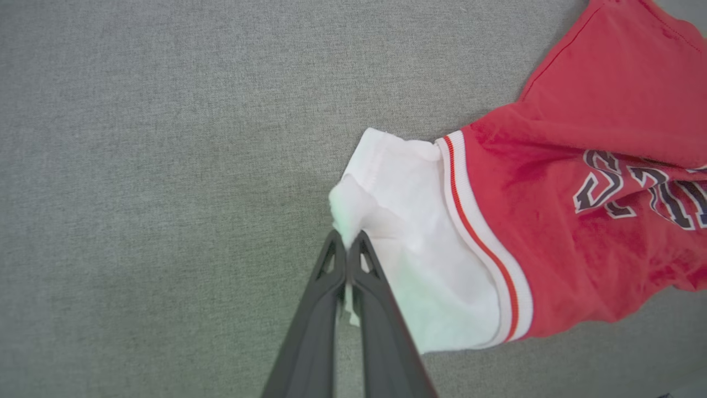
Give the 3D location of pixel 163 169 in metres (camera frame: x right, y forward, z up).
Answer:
(-0.107, 0.152, 0.012)

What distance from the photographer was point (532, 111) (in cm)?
17.1

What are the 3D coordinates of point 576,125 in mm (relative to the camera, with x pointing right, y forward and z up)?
(137, 161, 41)

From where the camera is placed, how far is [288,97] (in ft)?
0.55

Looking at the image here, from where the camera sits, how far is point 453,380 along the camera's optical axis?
14.9cm

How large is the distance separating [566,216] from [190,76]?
24.3 cm

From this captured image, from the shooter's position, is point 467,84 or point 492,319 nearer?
point 492,319

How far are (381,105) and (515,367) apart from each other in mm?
173

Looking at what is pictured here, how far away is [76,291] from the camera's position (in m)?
0.14

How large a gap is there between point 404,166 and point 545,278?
3.69 inches

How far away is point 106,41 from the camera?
17.3cm

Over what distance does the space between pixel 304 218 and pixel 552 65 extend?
199mm

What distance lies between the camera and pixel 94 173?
149 millimetres

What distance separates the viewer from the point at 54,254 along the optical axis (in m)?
0.14

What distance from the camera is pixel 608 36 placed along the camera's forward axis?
0.641ft

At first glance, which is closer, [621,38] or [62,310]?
[62,310]

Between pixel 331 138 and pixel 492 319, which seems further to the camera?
pixel 331 138

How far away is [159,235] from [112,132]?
0.230 feet

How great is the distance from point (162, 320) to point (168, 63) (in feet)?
0.50

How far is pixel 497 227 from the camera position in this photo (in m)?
0.15

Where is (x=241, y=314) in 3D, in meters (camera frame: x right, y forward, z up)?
(-0.059, 0.144, -0.066)
